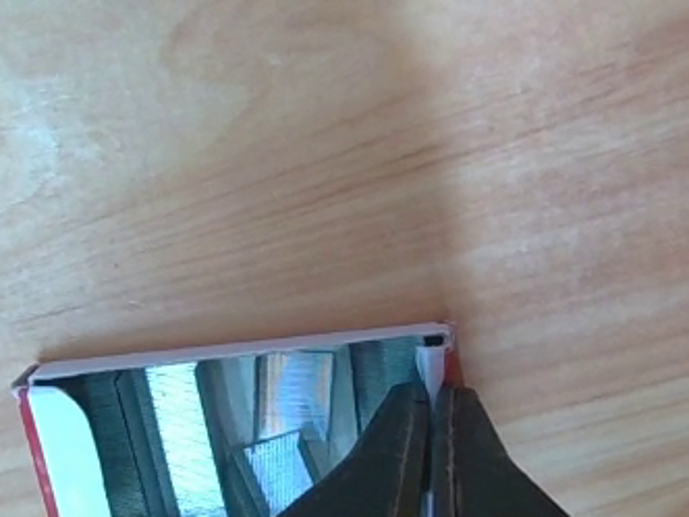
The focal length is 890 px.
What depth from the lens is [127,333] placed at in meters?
0.15

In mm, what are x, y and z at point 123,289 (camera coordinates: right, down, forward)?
(-35, 5, 146)

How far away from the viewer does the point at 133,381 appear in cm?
14.9

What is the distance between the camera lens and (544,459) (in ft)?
0.51

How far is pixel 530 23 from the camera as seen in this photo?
13.5 centimetres

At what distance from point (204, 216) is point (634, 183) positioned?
0.07m

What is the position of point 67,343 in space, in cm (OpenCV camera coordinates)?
(-4.5, 1.4, 14.9)

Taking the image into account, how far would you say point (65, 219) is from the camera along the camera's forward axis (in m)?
0.14

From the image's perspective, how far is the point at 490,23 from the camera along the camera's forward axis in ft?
0.44

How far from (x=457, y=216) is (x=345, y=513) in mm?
65

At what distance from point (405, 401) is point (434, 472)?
3.0cm

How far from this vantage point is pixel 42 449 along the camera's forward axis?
0.494 feet

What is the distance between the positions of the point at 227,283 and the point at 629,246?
6.6 centimetres

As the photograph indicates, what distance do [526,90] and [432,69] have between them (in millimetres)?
15

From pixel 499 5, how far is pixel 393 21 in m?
0.02

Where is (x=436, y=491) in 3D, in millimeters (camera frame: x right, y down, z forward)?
(10, 26, 97)

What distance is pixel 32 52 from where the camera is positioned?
5.39 inches

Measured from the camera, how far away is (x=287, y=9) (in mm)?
135
